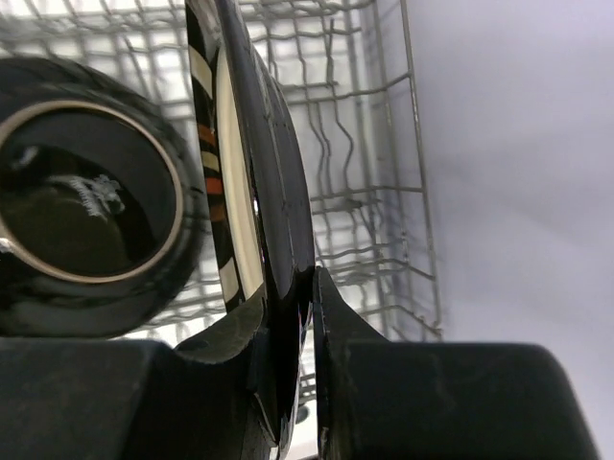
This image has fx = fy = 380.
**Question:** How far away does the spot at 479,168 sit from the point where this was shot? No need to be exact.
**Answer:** Depth: 29 centimetres.

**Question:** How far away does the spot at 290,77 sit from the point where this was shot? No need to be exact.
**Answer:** Depth: 38 centimetres.

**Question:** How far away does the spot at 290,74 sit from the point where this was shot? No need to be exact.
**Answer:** Depth: 38 centimetres.

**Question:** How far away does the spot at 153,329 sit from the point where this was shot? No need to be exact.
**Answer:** Depth: 38 centimetres.

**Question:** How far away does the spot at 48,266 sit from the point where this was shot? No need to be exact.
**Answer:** Depth: 24 centimetres.

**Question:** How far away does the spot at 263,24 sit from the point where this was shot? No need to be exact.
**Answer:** Depth: 37 centimetres.

